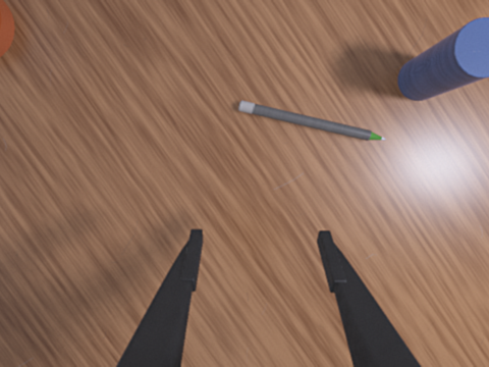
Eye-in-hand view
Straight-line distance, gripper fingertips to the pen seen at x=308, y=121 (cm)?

10.9

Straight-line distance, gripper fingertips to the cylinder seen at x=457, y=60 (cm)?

14.1

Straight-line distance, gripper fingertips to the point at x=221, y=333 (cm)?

13.6

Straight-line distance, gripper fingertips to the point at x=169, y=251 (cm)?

11.6

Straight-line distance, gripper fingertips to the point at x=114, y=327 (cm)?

17.3

